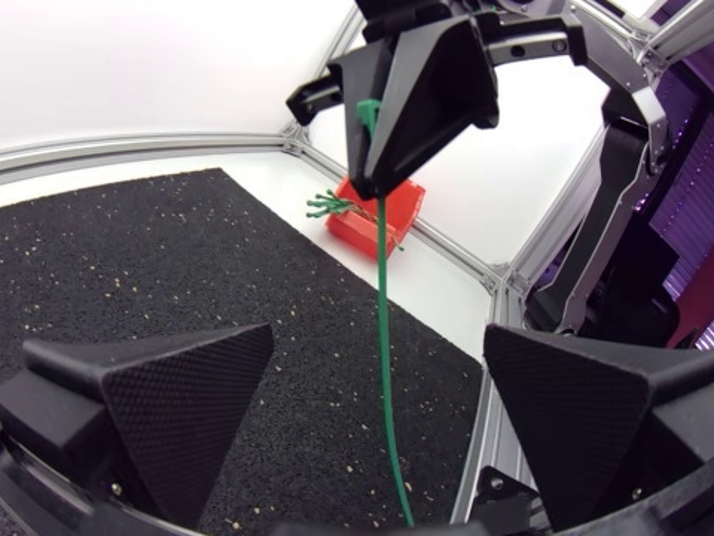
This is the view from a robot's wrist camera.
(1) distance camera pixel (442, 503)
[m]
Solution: 0.262 m
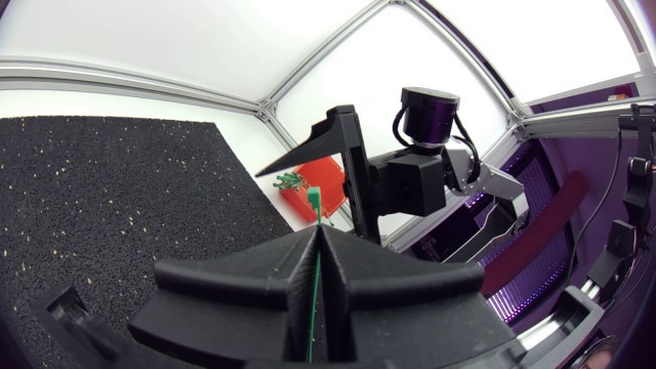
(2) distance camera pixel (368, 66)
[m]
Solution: 0.795 m
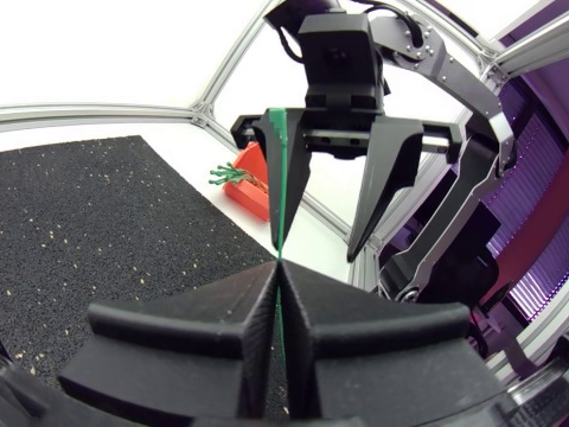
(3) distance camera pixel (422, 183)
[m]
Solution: 0.719 m
